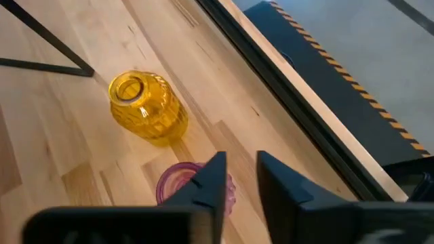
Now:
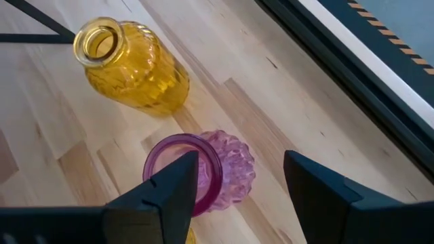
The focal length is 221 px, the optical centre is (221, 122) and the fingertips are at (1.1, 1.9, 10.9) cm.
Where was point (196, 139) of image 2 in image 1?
[196, 167]
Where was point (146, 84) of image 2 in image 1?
[157, 120]
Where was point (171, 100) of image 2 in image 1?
[172, 134]
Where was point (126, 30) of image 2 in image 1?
[148, 80]
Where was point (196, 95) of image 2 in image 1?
[192, 131]
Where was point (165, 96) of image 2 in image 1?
[169, 131]
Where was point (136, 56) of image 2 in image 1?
[154, 100]
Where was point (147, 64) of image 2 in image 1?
[161, 106]
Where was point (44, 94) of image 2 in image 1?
[58, 118]
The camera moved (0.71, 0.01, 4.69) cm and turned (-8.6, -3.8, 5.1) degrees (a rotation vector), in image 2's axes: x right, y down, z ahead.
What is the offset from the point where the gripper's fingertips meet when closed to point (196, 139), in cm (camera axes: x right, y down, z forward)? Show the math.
Same point in image 1: (196, 167)
Lens distortion: small
Corrected for the turn = (196, 167) rotated by (8.6, 3.8, -5.1) degrees = (214, 134)
Parallax in x = 214 - 196 = 18 px
Pixels from centre = 214 - 221 = -7 px
Depth = (focal length * move right - pixels from centre * move ahead) / parallax = (221 * 0.71 - (-7) * 4.69) / 18 = (156.91 - (-32.83)) / 18 = 189.74 / 18 = 10.5 cm
Right of the camera = (x - centre x) * depth / focal length = (196 - 221) * 10.5 / 221 = -1.2 cm
Down from the camera = (y - centre y) * depth / focal length = (139 - 122) * 10.5 / 221 = 0.8 cm
From the fingertips = (right, down, depth) - fingertips = (-1.2, 0.8, 10.5) - (1.1, 1.9, 10.9) = (-2.3, -1.1, -0.4) cm
Between the fingers? maybe
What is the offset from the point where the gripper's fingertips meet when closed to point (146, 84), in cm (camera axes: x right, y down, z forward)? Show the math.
Same point in image 1: (157, 120)
Lens distortion: small
Corrected for the turn = (157, 120) rotated by (8.6, 3.8, -5.1) degrees = (171, 92)
Parallax in x = 171 - 146 = 25 px
Pixels from centre = 171 - 221 = -50 px
Depth = (focal length * move right - pixels from centre * move ahead) / parallax = (221 * 0.71 - (-50) * 4.69) / 25 = (156.91 - (-234.5)) / 25 = 391.41 / 25 = 15.7 cm
Right of the camera = (x - centre x) * depth / focal length = (146 - 221) * 15.7 / 221 = -5.3 cm
Down from the camera = (y - centre y) * depth / focal length = (84 - 122) * 15.7 / 221 = -2.7 cm
From the fingertips = (right, down, depth) - fingertips = (-5.3, -2.7, 15.7) - (1.1, 1.9, 10.9) = (-6.4, -4.6, 4.8) cm
Between the fingers? no
